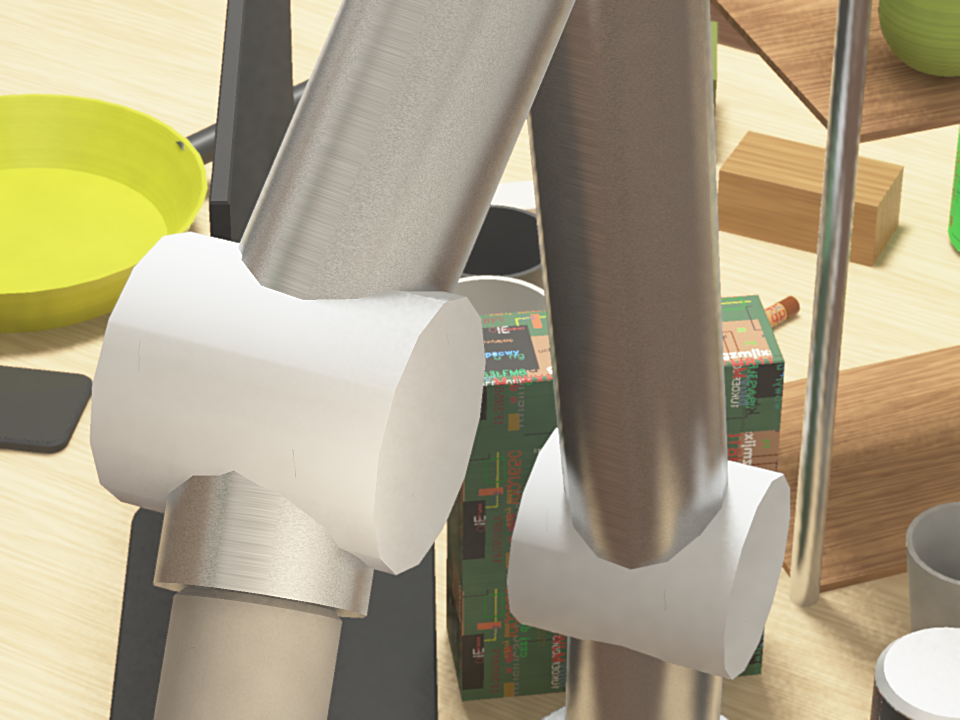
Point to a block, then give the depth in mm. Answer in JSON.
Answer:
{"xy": [789, 196], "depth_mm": 1982}

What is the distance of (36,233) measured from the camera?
200.2cm

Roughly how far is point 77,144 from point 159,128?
0.064 metres

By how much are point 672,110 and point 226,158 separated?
0.174m

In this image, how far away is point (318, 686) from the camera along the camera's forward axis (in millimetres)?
1056

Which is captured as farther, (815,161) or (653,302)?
(815,161)

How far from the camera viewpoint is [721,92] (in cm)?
216.6

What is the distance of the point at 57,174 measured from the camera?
6.765 ft

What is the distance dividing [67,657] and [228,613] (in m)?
0.638

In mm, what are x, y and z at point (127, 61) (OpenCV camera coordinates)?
(-248, -210, 2196)

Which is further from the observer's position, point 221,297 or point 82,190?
point 82,190

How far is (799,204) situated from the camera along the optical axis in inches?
78.02

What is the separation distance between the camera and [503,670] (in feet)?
5.344

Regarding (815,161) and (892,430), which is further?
(815,161)

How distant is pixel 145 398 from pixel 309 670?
0.107 meters

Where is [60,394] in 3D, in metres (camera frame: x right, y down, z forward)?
(-0.248, 0.020, 1.849)

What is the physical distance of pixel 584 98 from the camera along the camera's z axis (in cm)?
120.4

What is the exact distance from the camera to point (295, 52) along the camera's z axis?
2.208 metres
